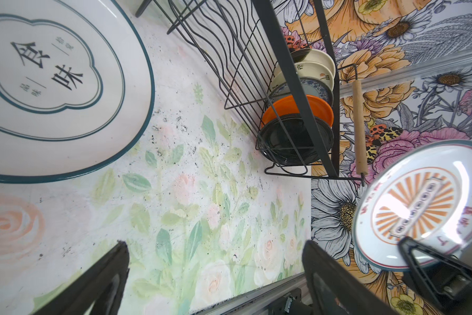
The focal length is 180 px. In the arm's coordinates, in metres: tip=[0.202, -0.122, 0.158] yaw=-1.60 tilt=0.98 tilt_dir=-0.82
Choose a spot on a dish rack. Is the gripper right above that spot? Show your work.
Dish rack: pixel (222, 19)
Spot straight below the gripper: (114, 217)
Gap right in the image ≈ 0.175 m
Gap up in the image ≈ 0.351 m
Image right, in the arm's axes = (cos(yaw), sin(yaw)) = (cos(-1.60), sin(-1.60)) = (-0.029, -1.000)
Image up, in the arm's axes = (-sin(yaw), cos(yaw)) = (1.000, -0.029)
Move = gap right * image right + gap up * image up = 0.175 * (-0.029, -1.000) + 0.351 * (1.000, -0.029) = (0.346, -0.185) m
New position = tip + move = (0.202, -0.122) + (0.346, -0.185) = (0.548, -0.307) m
Distance to move = sqrt(0.346^2 + (-0.185)^2) = 0.392 m
Lined up (within 0.02 m)? 0.392 >= 0.02, so no
